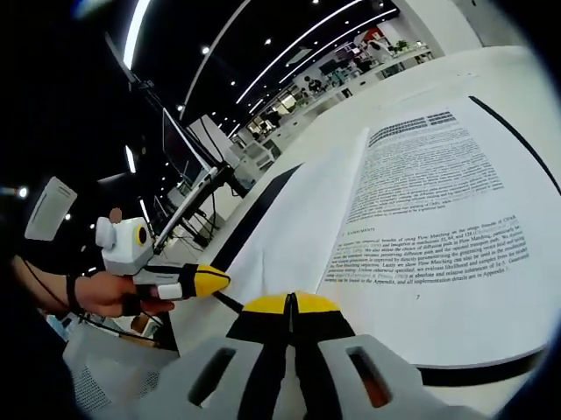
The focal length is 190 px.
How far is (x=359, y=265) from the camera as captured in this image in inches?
4.27

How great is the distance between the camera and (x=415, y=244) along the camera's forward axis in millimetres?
88

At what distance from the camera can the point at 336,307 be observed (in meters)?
0.09

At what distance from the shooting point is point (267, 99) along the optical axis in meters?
4.90

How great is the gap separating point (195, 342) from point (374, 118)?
1.604 ft

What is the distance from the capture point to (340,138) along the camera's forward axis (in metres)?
0.36

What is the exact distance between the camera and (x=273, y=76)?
4604mm

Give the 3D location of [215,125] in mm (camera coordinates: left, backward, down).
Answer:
(1941, -4290, -2386)

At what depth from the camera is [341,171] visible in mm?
228

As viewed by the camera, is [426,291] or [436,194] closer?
[426,291]

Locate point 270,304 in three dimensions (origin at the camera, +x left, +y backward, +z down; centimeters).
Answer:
(0.9, -9.0, 4.8)

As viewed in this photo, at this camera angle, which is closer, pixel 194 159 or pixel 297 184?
pixel 297 184

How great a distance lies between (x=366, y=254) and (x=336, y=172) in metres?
0.15

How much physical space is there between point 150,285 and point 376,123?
440mm

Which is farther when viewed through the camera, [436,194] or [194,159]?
[194,159]

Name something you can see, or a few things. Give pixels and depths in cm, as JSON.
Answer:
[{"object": "printed page", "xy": [429, 200], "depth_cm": 9.9}]

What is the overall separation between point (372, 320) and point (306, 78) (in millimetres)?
6105

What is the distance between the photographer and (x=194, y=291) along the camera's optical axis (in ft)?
0.65
